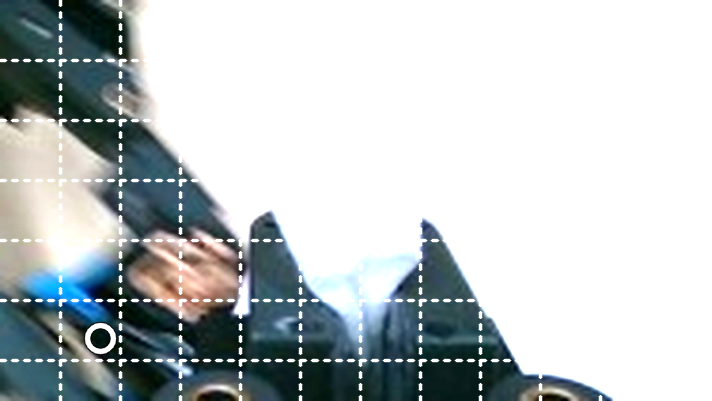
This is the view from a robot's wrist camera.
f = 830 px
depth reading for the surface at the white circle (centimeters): 14
